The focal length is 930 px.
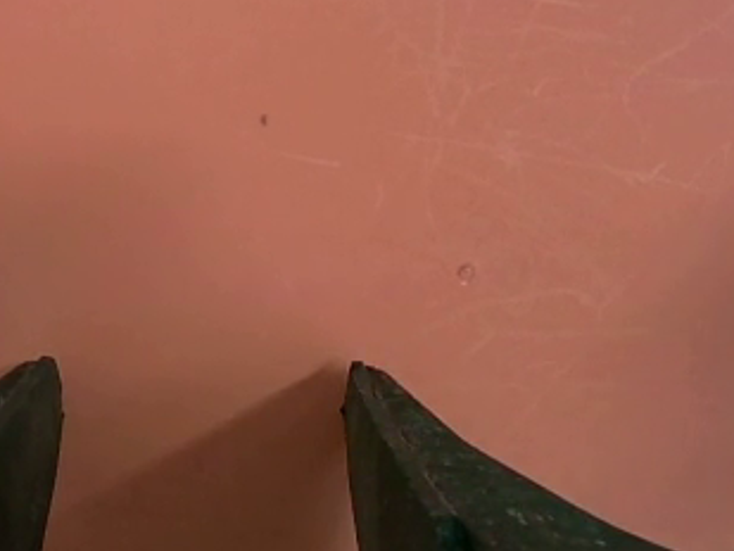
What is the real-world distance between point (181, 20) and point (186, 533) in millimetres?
85

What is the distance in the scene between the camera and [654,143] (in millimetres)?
161

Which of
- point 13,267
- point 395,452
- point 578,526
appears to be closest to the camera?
point 578,526

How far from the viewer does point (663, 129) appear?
16.2 centimetres

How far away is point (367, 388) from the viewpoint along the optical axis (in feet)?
0.441

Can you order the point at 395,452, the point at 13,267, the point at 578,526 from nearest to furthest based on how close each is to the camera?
the point at 578,526 < the point at 395,452 < the point at 13,267

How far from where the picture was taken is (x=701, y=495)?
16.4 cm

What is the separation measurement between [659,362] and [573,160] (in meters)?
0.037

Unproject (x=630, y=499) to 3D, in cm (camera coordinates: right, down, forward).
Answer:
(4.3, 3.7, 16.2)

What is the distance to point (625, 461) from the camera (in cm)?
16.2

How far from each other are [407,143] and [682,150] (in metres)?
0.046

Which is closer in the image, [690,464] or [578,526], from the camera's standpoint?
[578,526]

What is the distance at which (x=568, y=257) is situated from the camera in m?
0.160

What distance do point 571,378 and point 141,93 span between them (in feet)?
0.280

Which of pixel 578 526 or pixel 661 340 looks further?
pixel 661 340

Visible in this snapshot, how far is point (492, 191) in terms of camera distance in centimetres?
15.8

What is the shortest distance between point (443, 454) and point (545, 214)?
0.065 metres

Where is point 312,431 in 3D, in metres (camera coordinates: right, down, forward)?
(-0.009, 0.026, 0.155)

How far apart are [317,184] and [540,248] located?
39mm

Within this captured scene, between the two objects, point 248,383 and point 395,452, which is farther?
point 248,383

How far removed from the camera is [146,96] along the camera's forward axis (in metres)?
0.149

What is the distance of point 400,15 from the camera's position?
154 millimetres

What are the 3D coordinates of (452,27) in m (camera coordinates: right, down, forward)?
(0.014, -0.041, 0.156)
